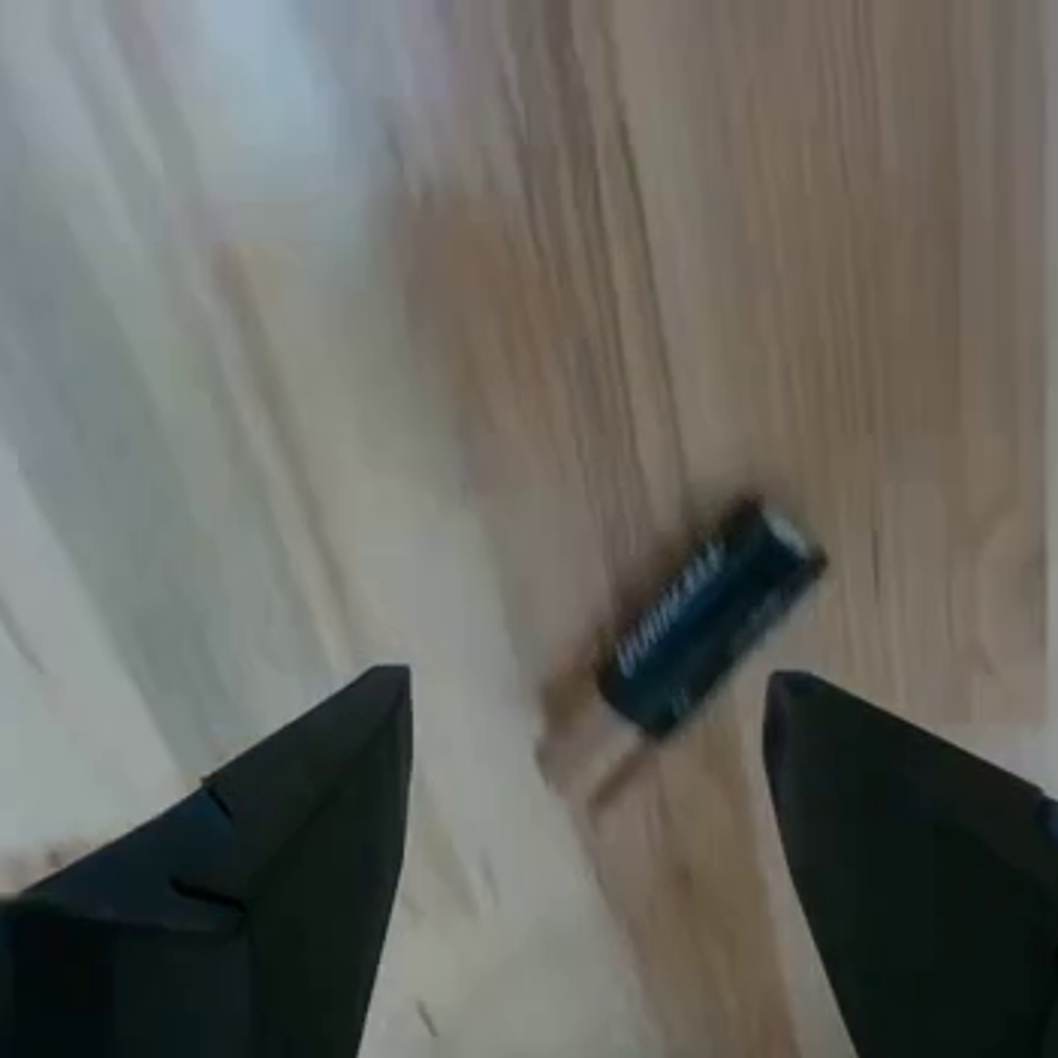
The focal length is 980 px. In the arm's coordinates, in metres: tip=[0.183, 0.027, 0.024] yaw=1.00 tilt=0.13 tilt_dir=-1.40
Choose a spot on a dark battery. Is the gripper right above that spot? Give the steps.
Dark battery: at (700, 616)
Spot straight below the gripper: (602, 603)
Offset right in the image ≈ 0.012 m
Offset up in the image ≈ 0.001 m
Image right, in the arm's axes = (cos(yaw), sin(yaw)) = (cos(1.00), sin(1.00)) = (0.540, 0.841)
Image up, in the arm's axes = (-sin(yaw), cos(yaw)) = (-0.841, 0.540)
Move = offset right * image right + offset up * image up = 0.012 * (0.540, 0.841) + 0.001 * (-0.841, 0.540) = (0.006, 0.011) m
New position = tip + move = (0.183, 0.027) + (0.006, 0.011) = (0.189, 0.038) m
Distance to move = sqrt(0.006^2 + 0.011^2) = 0.013 m
Lined up (within 0.02 m)? 0.013 < 0.02, so yes
